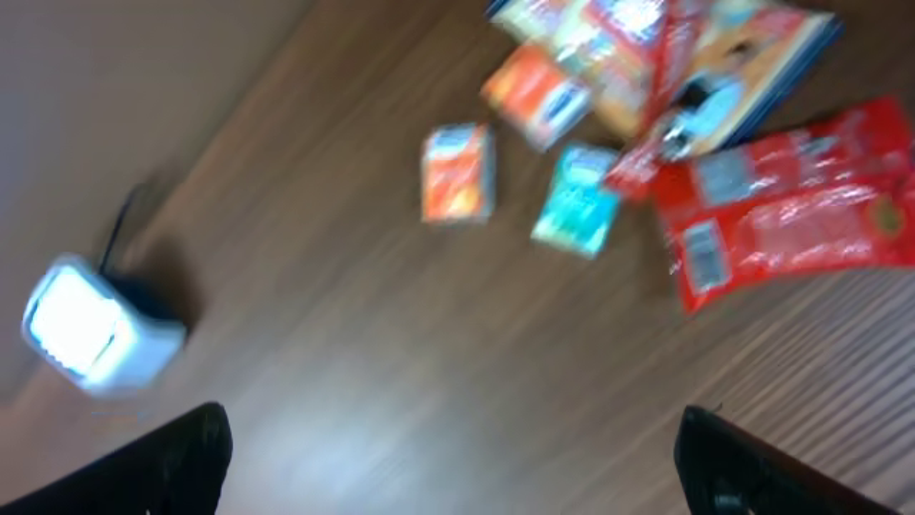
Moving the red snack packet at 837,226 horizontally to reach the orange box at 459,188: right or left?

Left

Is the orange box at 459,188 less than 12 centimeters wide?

Yep

